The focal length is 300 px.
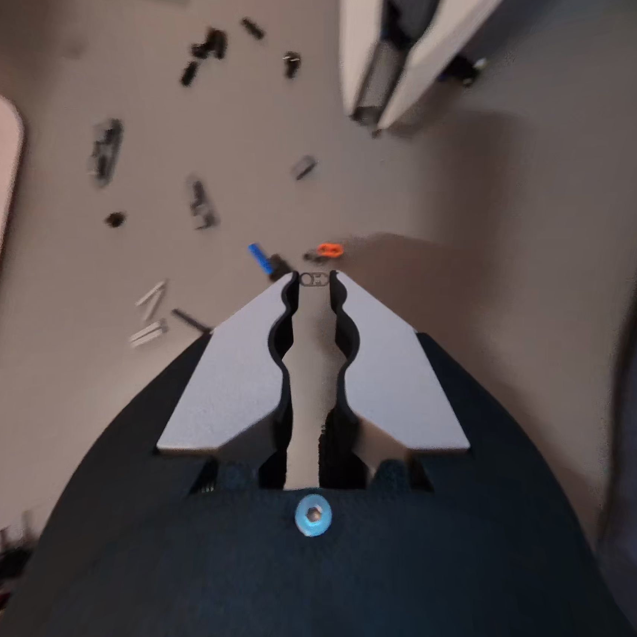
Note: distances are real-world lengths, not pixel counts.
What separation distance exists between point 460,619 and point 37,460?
28.6 centimetres

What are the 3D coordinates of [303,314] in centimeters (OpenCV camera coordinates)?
(-1.0, -0.3, 20.7)

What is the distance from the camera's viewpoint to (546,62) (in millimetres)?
192

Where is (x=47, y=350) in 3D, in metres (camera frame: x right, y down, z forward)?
(-0.191, 0.022, 0.213)

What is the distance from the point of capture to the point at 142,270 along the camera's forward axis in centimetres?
20.8

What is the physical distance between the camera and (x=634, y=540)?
18.8 cm

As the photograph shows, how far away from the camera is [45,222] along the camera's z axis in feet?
0.683

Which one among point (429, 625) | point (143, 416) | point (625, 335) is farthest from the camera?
point (625, 335)

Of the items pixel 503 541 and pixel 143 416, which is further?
pixel 143 416

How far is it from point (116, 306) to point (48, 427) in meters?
0.099

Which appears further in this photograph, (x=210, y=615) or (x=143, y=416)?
(x=143, y=416)

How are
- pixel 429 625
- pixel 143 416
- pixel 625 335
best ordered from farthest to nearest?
1. pixel 625 335
2. pixel 143 416
3. pixel 429 625

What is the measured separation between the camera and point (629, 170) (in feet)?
0.639

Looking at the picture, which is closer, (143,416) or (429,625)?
(429,625)

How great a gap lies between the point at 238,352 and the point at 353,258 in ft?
0.445

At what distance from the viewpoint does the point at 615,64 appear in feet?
0.626

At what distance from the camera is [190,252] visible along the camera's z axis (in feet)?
0.678

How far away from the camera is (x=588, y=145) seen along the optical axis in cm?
19.5

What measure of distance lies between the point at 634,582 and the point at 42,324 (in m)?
0.413

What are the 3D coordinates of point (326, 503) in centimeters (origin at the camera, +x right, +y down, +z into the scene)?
(0.1, 3.1, 5.2)

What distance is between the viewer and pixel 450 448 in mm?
64

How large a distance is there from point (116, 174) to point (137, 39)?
0.309 feet

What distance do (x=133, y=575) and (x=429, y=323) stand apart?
7.58 inches
